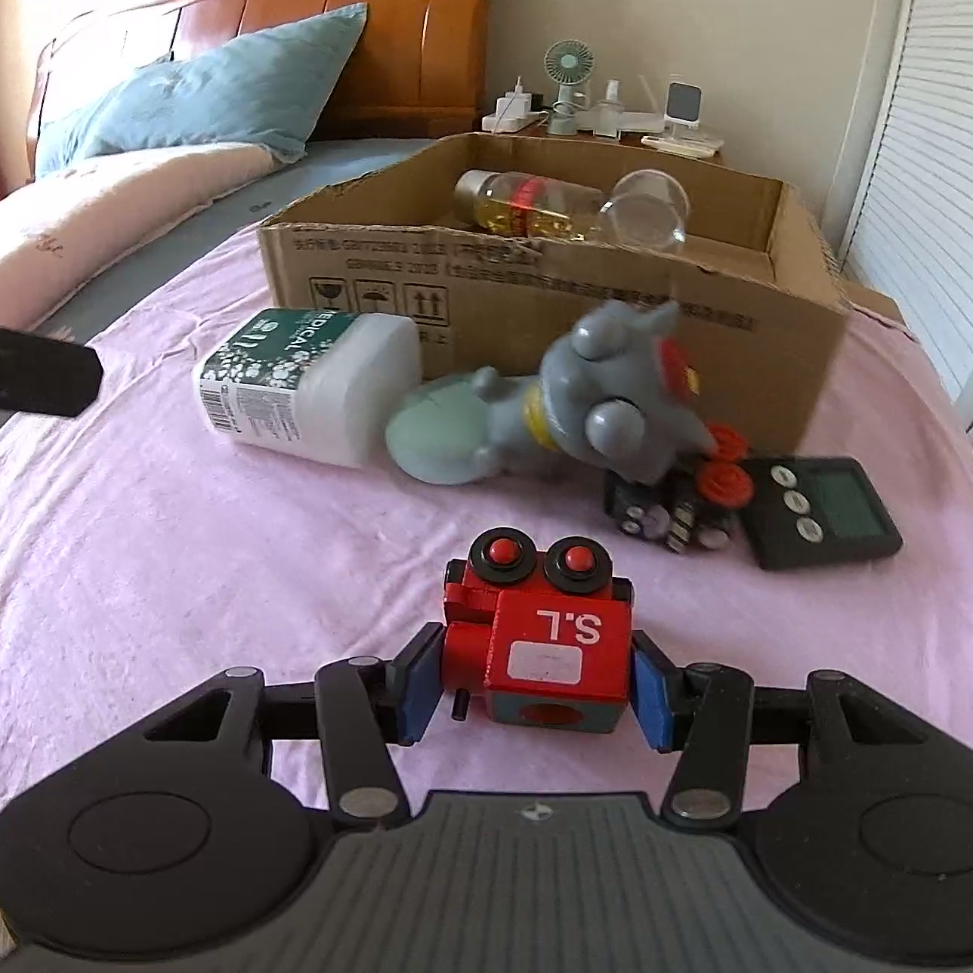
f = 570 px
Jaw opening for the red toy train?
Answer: ~4.5 centimetres.
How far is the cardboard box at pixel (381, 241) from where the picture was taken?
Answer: ~20.0 centimetres.
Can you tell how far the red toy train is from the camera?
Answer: ~12.5 centimetres.
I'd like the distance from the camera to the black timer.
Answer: ~20.3 centimetres.
